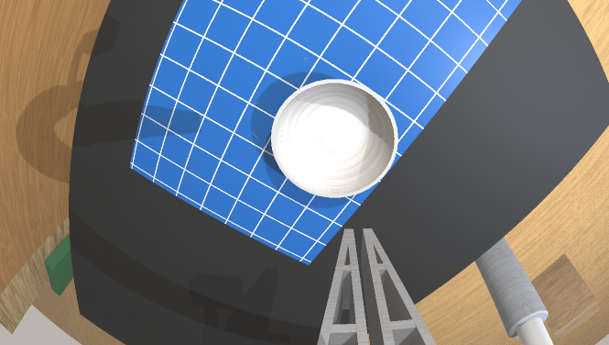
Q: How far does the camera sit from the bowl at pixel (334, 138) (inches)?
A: 9.4in
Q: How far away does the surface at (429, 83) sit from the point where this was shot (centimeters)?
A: 21.1cm
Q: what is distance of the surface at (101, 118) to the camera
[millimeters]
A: 259mm
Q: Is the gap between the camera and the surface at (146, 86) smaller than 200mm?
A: No
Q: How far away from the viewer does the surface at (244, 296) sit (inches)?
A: 14.3in
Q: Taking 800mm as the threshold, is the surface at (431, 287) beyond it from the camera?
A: No
